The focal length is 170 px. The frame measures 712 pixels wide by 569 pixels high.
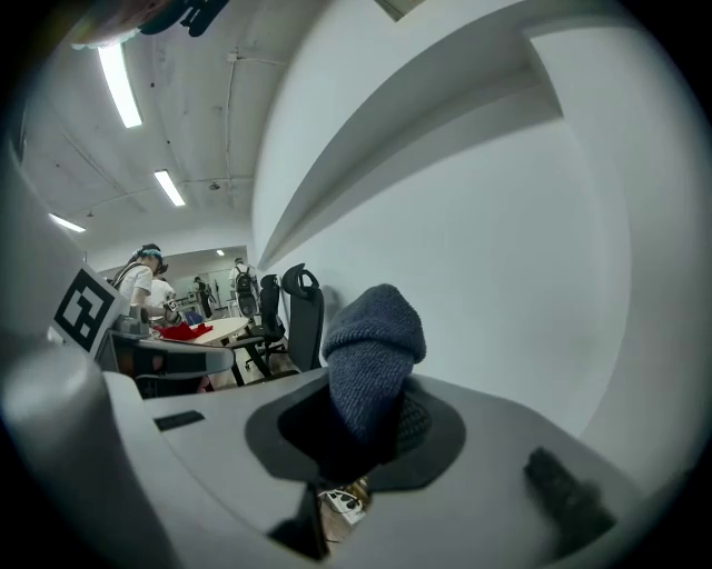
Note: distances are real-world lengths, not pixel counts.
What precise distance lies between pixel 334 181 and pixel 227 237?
445.3 cm

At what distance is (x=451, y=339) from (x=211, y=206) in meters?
5.31

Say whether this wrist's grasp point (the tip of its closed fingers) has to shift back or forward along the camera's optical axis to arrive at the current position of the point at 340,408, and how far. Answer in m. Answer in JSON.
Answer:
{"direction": "back", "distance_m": 0.030}

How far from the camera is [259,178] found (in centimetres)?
180.4

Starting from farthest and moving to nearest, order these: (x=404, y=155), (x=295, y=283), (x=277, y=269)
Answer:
(x=277, y=269) > (x=295, y=283) > (x=404, y=155)

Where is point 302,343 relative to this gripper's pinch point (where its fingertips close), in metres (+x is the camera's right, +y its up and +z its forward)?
(-0.288, -0.268, 0.738)

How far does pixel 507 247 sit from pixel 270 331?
230.1cm

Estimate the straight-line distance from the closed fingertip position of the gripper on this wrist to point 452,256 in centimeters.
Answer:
37.5

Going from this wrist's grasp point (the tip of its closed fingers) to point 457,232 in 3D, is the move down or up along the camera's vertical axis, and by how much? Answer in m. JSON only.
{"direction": "up", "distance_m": 0.172}

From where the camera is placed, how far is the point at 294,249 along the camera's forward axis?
1.40 metres

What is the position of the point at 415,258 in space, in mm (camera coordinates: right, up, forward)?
(165, 73, 460)

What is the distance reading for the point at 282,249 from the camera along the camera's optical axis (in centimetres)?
181.0

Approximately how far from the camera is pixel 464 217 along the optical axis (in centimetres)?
32.7

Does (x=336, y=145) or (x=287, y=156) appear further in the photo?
(x=287, y=156)

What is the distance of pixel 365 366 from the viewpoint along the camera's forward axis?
78 millimetres

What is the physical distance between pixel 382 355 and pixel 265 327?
7.528 feet

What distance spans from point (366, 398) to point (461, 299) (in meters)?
0.39

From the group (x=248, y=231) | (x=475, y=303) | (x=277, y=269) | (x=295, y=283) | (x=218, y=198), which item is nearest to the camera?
(x=475, y=303)

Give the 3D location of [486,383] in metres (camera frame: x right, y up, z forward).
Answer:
(0.332, -0.258, 0.330)

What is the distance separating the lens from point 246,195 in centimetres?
312.5

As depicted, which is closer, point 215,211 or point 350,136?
point 350,136

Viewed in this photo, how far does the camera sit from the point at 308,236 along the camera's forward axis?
108.2cm

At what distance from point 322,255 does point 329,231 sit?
173mm

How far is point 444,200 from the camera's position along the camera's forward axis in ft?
1.16

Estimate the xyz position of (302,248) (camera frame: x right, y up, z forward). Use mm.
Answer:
(-422, 271, 1229)

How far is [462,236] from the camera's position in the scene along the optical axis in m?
0.34

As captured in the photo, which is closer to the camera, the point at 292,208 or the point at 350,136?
the point at 350,136
